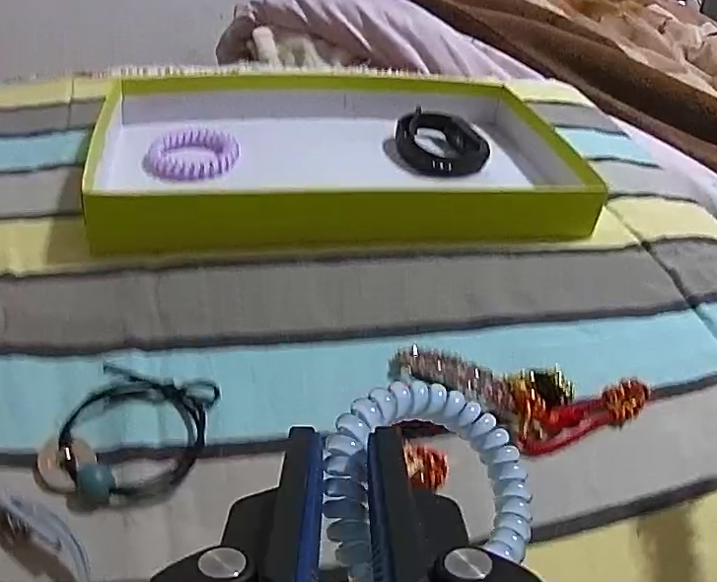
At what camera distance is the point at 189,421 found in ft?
0.692

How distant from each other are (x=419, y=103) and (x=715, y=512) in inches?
13.10

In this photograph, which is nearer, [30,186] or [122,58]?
[30,186]

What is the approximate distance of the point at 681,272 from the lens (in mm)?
322

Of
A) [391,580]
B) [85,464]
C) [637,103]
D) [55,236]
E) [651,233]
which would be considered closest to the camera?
[391,580]

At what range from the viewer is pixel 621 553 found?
0.187 metres

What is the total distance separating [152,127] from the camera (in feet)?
1.245

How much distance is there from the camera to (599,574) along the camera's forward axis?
0.593 feet

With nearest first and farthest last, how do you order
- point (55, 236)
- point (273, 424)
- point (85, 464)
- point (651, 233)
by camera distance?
1. point (85, 464)
2. point (273, 424)
3. point (55, 236)
4. point (651, 233)

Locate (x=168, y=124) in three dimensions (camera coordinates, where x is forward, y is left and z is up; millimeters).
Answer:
(385, 129, 112)

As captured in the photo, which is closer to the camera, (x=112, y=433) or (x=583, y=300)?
(x=112, y=433)

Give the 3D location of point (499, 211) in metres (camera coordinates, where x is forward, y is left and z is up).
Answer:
(0.311, -0.074, 0.042)

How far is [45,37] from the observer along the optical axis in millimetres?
1099

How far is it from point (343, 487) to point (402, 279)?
0.176 meters

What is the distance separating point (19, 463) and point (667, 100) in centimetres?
78.1

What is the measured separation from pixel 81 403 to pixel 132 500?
0.146ft

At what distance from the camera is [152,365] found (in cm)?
22.9

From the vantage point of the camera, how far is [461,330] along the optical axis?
0.267 metres

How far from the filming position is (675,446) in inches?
8.99

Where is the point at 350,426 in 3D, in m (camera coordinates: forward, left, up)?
(0.132, 0.002, -0.030)

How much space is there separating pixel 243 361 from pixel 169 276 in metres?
0.063

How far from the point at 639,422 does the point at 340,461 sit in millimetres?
168

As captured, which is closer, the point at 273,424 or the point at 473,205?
the point at 273,424
